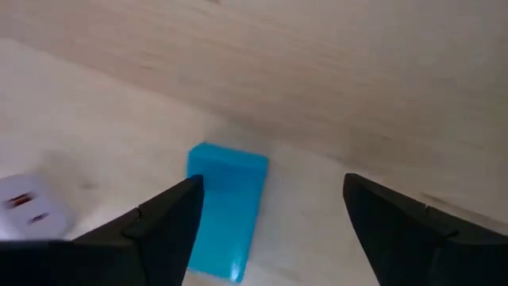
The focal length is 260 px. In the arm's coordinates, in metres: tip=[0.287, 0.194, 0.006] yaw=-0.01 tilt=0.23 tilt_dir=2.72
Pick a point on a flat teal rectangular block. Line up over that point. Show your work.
Flat teal rectangular block: at (226, 210)
Where the gripper would land: (282, 173)
Gap right in the image ≈ -0.022 m
Gap up in the image ≈ -0.012 m
Image right, in the arm's axes = (cos(yaw), sin(yaw)) = (cos(-0.01), sin(-0.01)) = (1.000, -0.010)
Image up, in the arm's axes = (-sin(yaw), cos(yaw)) = (0.010, 1.000)
Move = gap right * image right + gap up * image up = -0.022 * (1.000, -0.010) + (-0.012) * (0.010, 1.000) = (-0.022, -0.012) m
Target = tip + move = (0.287, 0.194) + (-0.022, -0.012) = (0.265, 0.182) m
Distance to move = sqrt((-0.022)^2 + (-0.012)^2) = 0.025 m
Lined up before moving (within 0.02 m)? 0.025 >= 0.02, so no
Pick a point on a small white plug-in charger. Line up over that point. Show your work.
Small white plug-in charger: at (23, 208)
Where the gripper would land: (282, 173)
Gap right in the image ≈ -0.136 m
Gap up in the image ≈ -0.023 m
Image right, in the arm's axes = (cos(yaw), sin(yaw)) = (cos(-0.01), sin(-0.01)) = (1.000, -0.010)
Image up, in the arm's axes = (-sin(yaw), cos(yaw)) = (0.010, 1.000)
Move = gap right * image right + gap up * image up = -0.136 * (1.000, -0.010) + (-0.023) * (0.010, 1.000) = (-0.136, -0.022) m
Target = tip + move = (0.287, 0.194) + (-0.136, -0.022) = (0.151, 0.172) m
Distance to move = sqrt((-0.136)^2 + (-0.022)^2) = 0.138 m
Lined up before moving (within 0.02 m)? 0.138 >= 0.02, so no
